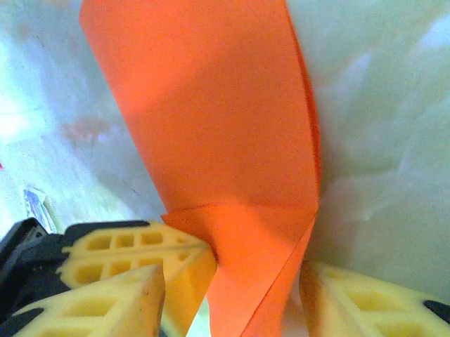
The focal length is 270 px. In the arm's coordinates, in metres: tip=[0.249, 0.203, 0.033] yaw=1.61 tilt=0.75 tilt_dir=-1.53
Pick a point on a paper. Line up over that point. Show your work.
Paper: at (225, 141)
Where the gripper would land: (265, 247)
Gap right in the picture ≈ -0.020 m
Gap up in the picture ≈ 0.039 m
Picture right, in the arm's axes = (cos(yaw), sin(yaw)) = (cos(1.61), sin(1.61)) = (-0.039, 0.999)
Picture up, in the arm's axes = (-sin(yaw), cos(yaw)) = (-0.999, -0.039)
Move = gap right × picture right + gap up × picture up = -0.020 × (-0.039, 0.999) + 0.039 × (-0.999, -0.039) = (-0.038, -0.022) m
Target = tip + move = (0.249, 0.203) + (-0.038, -0.022) = (0.211, 0.181) m
Distance to move = √((-0.038)² + (-0.022)²) = 0.044 m
Lined up already (within 0.02 m)? 0.044 ≥ 0.02, so no
